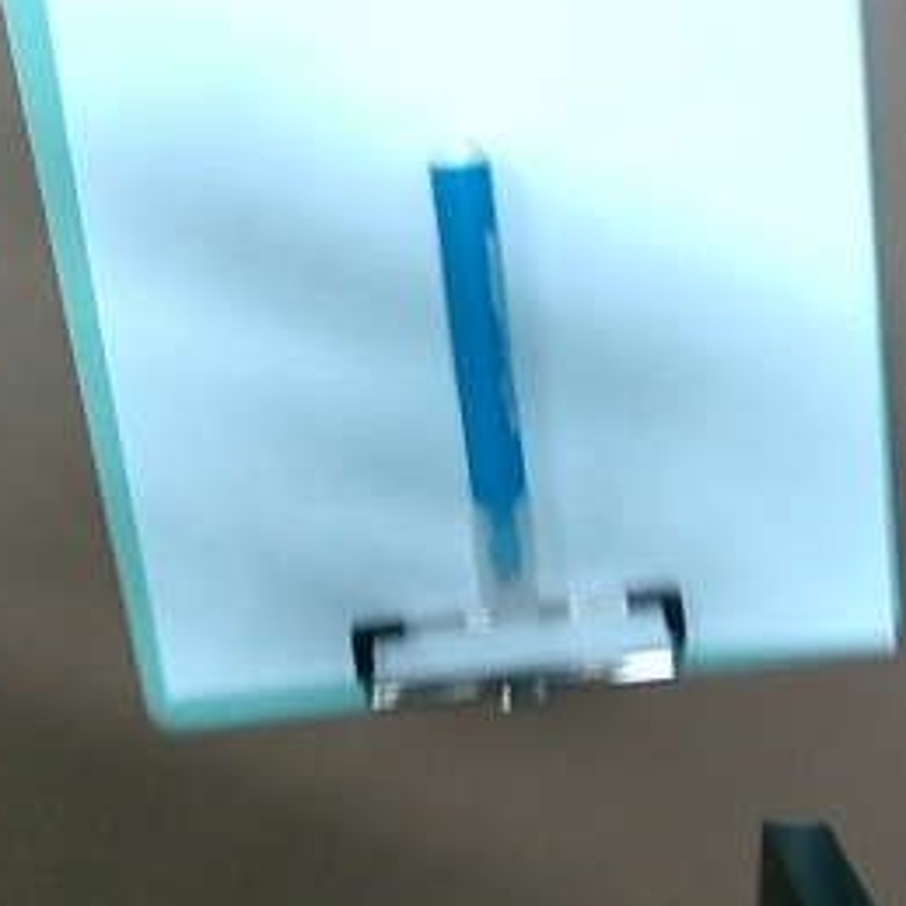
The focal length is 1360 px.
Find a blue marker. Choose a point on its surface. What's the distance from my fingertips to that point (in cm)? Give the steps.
Where the fingertips would meet: at (373, 855), depth ≈ 16.4 cm
Blue marker: at (459, 180), depth ≈ 35.9 cm
Ahead = object depth - fingertip depth = 35.9 - 16.4 = 19.5 cm
Right of the fingertips ≈ 1.0 cm
Down from the fingertips ≈ -10.8 cm
Straight-line distance = √(ahead² + right² + down²) = √(19.5² + 1.0² + (-10.8)²) = 22.3 cm
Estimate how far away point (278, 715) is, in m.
0.40
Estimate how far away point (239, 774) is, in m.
0.41
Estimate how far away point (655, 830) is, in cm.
40.8
